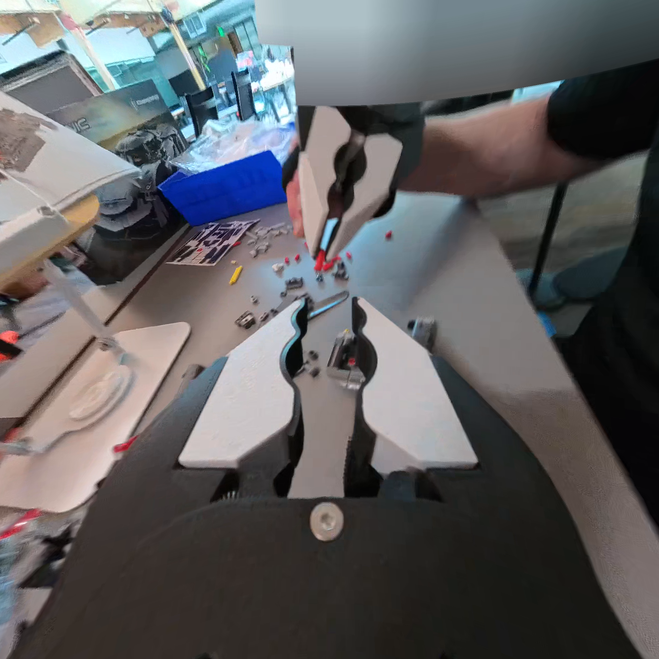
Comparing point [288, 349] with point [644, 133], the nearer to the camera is point [288, 349].
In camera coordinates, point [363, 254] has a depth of 0.373 metres.
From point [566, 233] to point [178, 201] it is 1.666 metres.
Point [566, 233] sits 1.343 metres from the camera.
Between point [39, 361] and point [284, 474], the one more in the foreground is point [284, 474].
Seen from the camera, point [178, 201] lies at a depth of 0.613 metres.
